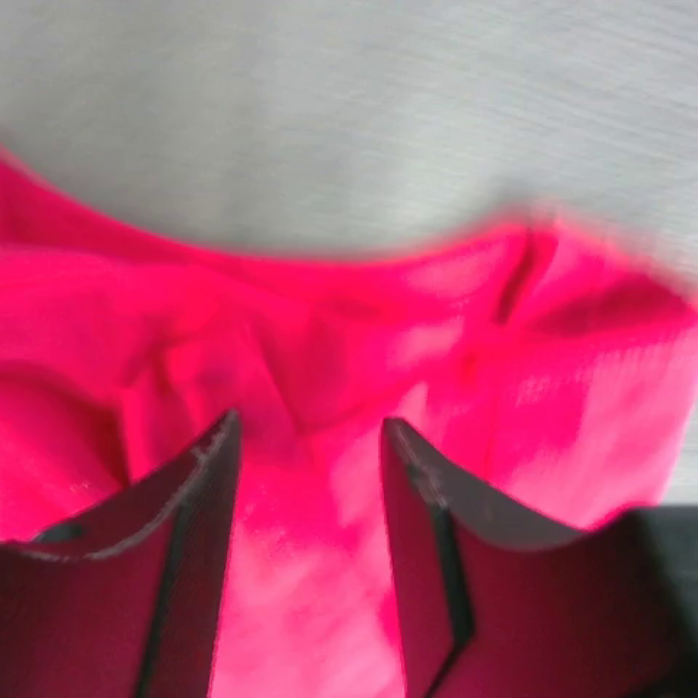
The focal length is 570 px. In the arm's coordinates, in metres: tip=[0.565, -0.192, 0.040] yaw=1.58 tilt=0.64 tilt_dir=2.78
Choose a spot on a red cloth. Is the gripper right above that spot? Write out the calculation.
Red cloth: at (61, 345)
Where the gripper would land: (300, 401)
Gap right in the image: about -0.061 m
Gap up in the image: about 0.020 m
Image right, in the arm's axes = (cos(yaw), sin(yaw)) = (cos(1.58), sin(1.58)) = (-0.009, 1.000)
Image up, in the arm's axes = (-sin(yaw), cos(yaw)) = (-1.000, -0.009)
Move = gap right * image right + gap up * image up = -0.061 * (-0.009, 1.000) + 0.020 * (-1.000, -0.009) = (-0.019, -0.061) m
Target = tip + move = (0.565, -0.192) + (-0.019, -0.061) = (0.546, -0.253) m
Distance to move = sqrt((-0.019)^2 + (-0.061)^2) = 0.064 m
Lined up (within 0.02 m)? 0.064 >= 0.02, so no
